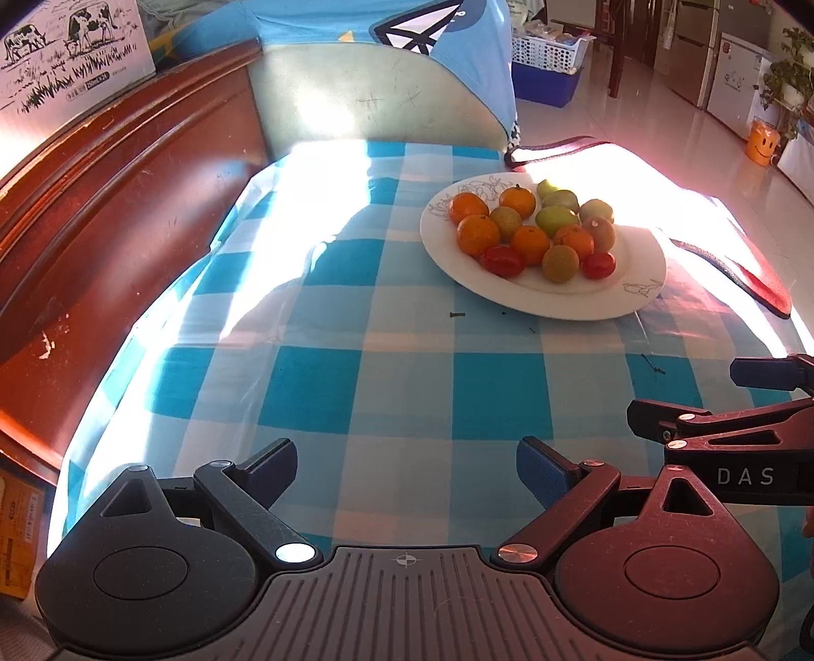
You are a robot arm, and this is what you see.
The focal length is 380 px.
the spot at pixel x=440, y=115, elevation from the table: 0.040 meters
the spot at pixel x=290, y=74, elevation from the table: 0.113 meters
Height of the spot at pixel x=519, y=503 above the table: 0.000 meters
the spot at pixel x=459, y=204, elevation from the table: 0.029 meters
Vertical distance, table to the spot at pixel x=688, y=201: 0.030 meters
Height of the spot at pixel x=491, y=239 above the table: 0.024 meters
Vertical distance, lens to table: 0.186 meters
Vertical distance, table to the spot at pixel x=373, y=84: 0.085 meters
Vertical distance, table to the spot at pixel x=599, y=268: 0.017 meters
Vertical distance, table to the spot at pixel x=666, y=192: 0.025 meters
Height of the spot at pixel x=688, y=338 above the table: 0.000 meters
